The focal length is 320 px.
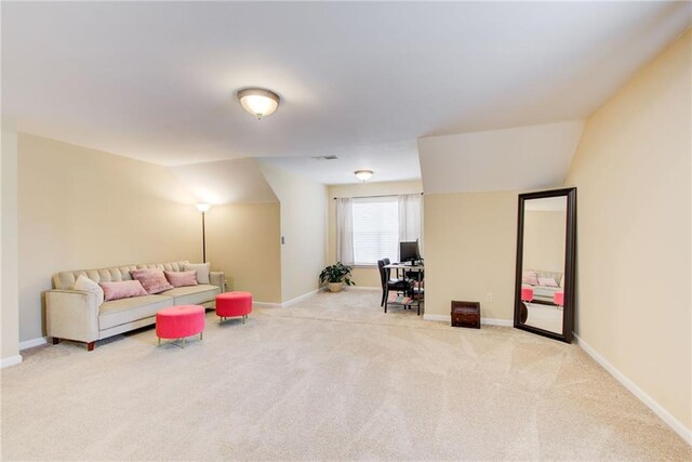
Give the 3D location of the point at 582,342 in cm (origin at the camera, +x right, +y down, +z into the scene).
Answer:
(260, 122, 355)

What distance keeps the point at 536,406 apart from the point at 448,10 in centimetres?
272

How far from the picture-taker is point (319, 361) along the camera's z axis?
3.27 metres

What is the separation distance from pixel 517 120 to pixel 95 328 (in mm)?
5235

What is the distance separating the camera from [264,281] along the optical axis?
232 inches

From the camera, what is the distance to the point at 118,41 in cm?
201

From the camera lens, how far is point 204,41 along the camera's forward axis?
202 centimetres

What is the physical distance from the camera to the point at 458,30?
196 cm

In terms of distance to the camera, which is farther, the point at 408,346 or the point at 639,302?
the point at 408,346

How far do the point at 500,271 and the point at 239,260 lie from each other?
4469mm

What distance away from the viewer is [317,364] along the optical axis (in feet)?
10.5

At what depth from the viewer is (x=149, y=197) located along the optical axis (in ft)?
17.4

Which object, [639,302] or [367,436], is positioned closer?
[367,436]

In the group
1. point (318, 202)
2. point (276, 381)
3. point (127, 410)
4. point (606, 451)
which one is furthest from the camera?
point (318, 202)

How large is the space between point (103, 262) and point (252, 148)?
2.70m

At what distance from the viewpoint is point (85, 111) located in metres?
3.12

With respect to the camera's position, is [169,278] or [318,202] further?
[318,202]

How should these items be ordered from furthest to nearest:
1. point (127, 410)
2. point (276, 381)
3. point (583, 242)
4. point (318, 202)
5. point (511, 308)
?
1. point (318, 202)
2. point (511, 308)
3. point (583, 242)
4. point (276, 381)
5. point (127, 410)

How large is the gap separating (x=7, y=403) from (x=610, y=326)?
5077mm

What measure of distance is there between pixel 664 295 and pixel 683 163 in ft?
2.92

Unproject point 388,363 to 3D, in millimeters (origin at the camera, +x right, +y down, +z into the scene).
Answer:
(428, 1321, 3229)

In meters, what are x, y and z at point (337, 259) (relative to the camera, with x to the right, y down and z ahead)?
(-0.19, 0.67, 7.70)

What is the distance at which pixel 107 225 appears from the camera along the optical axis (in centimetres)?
467
